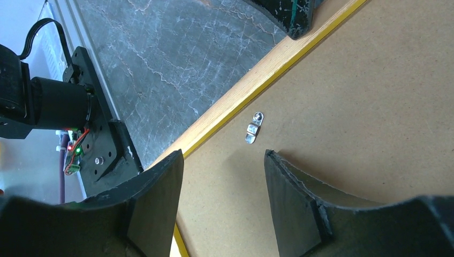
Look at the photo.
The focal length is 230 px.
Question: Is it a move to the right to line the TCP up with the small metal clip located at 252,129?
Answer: Yep

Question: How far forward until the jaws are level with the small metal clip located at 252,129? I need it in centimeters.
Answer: 2.3

